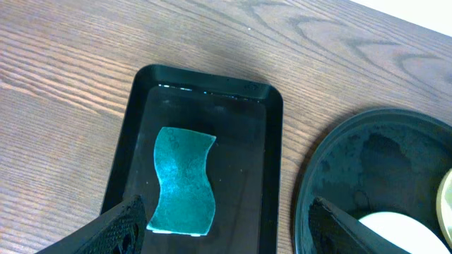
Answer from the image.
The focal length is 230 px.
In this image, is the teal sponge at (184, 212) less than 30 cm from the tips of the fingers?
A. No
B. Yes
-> B. Yes
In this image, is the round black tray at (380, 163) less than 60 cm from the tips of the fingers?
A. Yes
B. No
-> A. Yes
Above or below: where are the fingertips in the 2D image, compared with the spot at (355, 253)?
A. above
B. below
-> A. above
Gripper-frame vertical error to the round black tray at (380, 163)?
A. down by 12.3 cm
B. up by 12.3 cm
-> A. down by 12.3 cm
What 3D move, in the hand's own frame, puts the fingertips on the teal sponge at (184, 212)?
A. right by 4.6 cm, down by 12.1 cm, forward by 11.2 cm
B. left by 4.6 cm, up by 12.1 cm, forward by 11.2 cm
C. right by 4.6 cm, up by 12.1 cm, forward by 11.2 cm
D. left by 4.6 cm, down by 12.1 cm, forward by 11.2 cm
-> D. left by 4.6 cm, down by 12.1 cm, forward by 11.2 cm
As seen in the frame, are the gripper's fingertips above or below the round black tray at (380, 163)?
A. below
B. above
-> A. below
